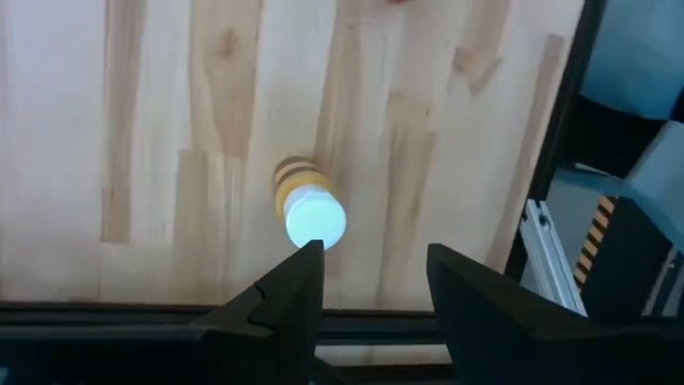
Measured from the camera, the farther of the point at (105, 66) and the point at (429, 213) is the point at (429, 213).
The depth of the point at (455, 351) is 3.4 in.
Measured from the camera, the point at (483, 170) is 10.9 in away.
The point at (137, 166) has a depth from the camera of 8.6 in.
The z-distance from the camera to the point at (601, 32) is 10.6 in.
The camera sees the point at (328, 90) at a depth of 9.2 in.
